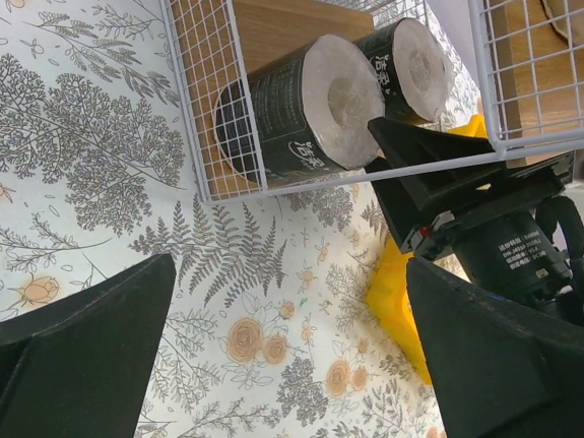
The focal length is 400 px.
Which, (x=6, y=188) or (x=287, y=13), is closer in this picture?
(x=6, y=188)

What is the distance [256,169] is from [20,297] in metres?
0.177

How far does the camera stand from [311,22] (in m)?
0.426

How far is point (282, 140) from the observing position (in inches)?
11.24

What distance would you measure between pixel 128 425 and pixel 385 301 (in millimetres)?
381

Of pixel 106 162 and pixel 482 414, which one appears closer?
pixel 482 414

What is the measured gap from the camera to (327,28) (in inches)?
17.50

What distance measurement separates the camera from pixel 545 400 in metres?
0.068

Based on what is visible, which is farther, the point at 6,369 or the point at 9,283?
the point at 9,283

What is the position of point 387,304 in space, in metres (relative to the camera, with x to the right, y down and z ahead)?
(0.110, 0.098, 0.456)

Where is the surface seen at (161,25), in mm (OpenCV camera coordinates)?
(-105, -156, 320)

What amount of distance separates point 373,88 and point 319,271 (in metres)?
0.204

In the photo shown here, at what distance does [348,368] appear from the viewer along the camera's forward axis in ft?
1.524

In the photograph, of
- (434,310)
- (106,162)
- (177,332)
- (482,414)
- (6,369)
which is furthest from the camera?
(177,332)

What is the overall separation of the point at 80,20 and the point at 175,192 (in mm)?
138

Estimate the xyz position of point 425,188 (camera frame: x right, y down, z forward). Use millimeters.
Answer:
(82, -19, 244)

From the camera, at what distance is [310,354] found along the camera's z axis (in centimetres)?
42.2

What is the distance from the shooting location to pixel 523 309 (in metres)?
0.094

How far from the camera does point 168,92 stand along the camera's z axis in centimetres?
32.2

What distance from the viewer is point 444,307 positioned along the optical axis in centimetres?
11.4

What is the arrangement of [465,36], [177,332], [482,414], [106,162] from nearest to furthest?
[482,414]
[106,162]
[177,332]
[465,36]

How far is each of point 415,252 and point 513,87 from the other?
0.149 m

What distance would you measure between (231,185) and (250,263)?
0.253ft
